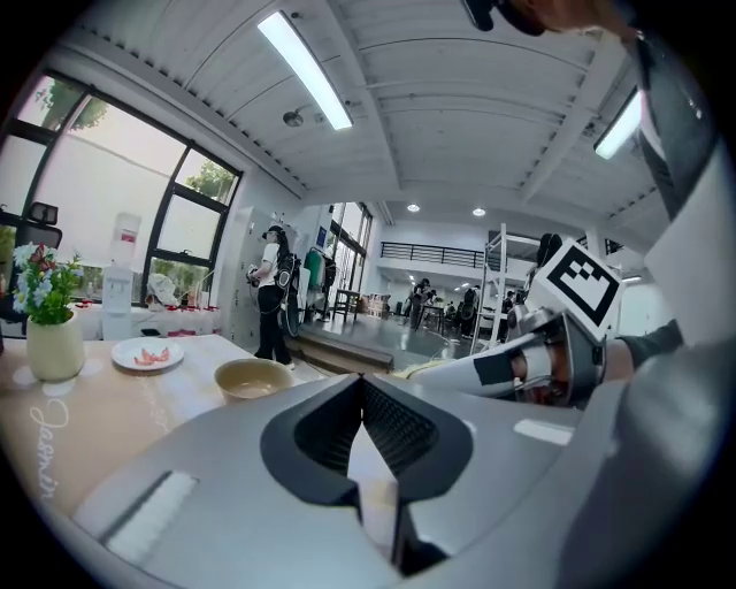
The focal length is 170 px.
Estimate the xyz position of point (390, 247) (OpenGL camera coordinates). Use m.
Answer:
(0.812, 1.342, -5.188)

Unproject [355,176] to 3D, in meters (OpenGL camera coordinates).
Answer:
(-0.133, 1.933, -2.598)

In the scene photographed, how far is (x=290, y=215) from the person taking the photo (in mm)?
2979

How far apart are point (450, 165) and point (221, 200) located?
10.793ft

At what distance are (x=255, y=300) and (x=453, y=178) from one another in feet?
10.846

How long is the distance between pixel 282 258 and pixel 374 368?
1.678m

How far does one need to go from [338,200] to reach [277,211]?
1093 mm

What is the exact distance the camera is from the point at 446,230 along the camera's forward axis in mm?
4684

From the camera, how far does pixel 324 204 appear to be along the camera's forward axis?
3.040 m

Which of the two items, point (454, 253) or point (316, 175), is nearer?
point (316, 175)

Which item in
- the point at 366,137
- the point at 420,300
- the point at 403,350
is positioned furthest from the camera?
the point at 420,300

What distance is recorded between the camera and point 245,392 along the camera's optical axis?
221mm

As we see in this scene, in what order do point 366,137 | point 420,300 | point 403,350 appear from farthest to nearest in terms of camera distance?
point 420,300
point 403,350
point 366,137

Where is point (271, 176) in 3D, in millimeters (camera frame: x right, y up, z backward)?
(-1543, 1937, -2402)

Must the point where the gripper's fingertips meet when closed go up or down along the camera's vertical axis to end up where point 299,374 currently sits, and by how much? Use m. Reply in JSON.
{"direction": "down", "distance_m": 0.877}

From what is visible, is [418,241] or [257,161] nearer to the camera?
[257,161]

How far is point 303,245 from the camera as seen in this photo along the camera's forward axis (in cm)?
320.2

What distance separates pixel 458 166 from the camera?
1.864 metres

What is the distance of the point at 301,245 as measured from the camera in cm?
317.1

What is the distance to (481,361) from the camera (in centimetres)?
9.4

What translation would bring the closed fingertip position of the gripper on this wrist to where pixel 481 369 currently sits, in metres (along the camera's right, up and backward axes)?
(0.066, 0.004, 0.018)

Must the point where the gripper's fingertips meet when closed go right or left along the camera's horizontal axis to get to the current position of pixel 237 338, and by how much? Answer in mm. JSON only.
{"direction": "left", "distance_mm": 1621}

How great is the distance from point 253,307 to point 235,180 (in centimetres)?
202.4

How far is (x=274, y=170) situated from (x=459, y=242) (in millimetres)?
4839

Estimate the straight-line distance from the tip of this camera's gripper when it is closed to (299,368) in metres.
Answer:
2.149

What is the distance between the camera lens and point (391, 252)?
519.2 centimetres

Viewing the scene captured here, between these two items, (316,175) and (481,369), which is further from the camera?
(316,175)
